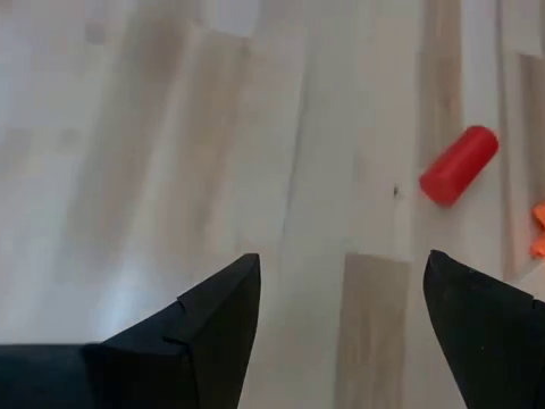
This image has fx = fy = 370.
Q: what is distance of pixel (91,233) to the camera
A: ~22.2 cm
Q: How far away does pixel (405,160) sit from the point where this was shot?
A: ~27.0 cm
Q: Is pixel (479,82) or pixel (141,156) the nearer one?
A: pixel (141,156)
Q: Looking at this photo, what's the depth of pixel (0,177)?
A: ~22.4 cm
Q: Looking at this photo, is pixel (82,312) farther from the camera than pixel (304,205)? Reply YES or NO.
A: NO
